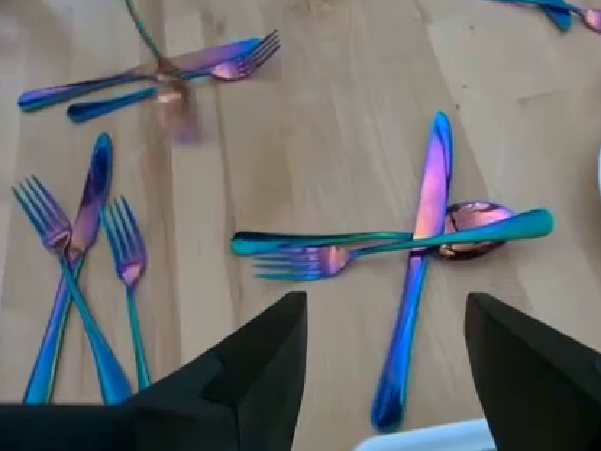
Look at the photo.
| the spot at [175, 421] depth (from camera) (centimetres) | 4.2 |
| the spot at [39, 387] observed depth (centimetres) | 34.2 |
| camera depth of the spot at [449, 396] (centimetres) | 28.2 |
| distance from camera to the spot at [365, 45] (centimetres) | 40.8 |
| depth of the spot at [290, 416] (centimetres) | 8.7 |
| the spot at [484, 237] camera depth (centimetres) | 29.7 |
